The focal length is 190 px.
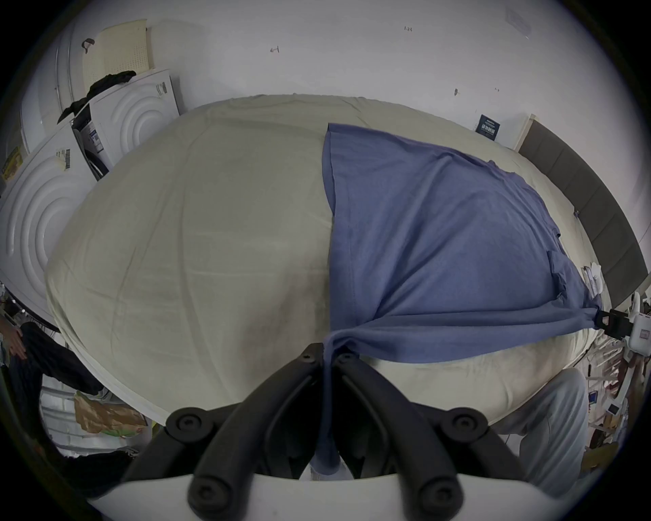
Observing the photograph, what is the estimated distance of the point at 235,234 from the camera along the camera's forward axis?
7.55 inches

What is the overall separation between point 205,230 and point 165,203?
0.12m

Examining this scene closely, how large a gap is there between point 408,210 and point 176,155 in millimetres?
479

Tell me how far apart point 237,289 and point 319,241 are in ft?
0.30

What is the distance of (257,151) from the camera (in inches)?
11.56

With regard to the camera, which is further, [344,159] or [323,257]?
[344,159]

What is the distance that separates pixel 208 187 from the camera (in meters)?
0.24

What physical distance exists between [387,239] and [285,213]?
114 mm

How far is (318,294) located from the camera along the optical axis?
161 mm

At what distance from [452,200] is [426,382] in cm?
24.0

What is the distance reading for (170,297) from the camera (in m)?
0.15

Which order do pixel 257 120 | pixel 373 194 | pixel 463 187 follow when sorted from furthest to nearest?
pixel 257 120, pixel 463 187, pixel 373 194

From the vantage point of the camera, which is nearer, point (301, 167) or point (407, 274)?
point (407, 274)

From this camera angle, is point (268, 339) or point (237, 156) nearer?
point (268, 339)

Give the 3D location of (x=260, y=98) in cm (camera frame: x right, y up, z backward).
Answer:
(-28.9, 72.0, -62.1)

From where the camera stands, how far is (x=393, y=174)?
0.26m

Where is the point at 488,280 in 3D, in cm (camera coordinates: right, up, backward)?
(19.1, -2.3, -17.2)

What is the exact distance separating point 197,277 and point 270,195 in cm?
13.0

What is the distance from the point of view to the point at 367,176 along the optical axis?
249 millimetres

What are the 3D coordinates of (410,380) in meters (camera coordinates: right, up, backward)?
(0.067, -0.094, -0.124)

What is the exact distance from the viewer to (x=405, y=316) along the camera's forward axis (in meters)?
0.14

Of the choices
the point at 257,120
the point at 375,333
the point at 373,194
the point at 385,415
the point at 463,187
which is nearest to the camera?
the point at 385,415

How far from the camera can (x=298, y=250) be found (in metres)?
0.18
